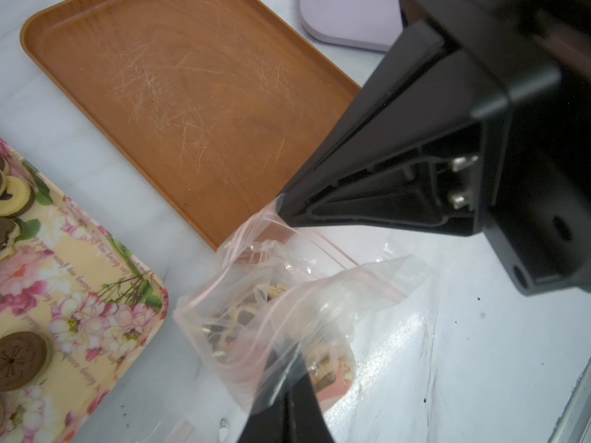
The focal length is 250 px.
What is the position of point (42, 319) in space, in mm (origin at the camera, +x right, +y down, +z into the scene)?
(-170, 62, 162)

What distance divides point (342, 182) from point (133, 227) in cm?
17.9

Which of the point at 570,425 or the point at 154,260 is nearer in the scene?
the point at 154,260

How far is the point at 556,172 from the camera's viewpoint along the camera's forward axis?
6.3 centimetres

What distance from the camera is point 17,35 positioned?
22.0 centimetres

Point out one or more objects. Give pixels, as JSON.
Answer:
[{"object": "clear ziploc bag", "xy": [300, 292]}]

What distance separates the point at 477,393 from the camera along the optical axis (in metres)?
0.21

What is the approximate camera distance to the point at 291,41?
28.0 centimetres

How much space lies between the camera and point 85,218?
6.89 inches

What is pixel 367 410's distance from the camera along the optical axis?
0.625 ft

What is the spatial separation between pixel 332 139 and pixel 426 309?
197 millimetres

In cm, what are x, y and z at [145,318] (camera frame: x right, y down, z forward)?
(-10.7, 6.5, 17.6)

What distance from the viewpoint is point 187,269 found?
193mm

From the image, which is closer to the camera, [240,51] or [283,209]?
[283,209]

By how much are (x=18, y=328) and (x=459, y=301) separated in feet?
1.11

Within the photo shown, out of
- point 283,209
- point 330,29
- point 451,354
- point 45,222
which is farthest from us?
point 330,29

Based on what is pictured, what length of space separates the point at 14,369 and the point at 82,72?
0.23 m

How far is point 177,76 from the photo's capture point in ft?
0.78
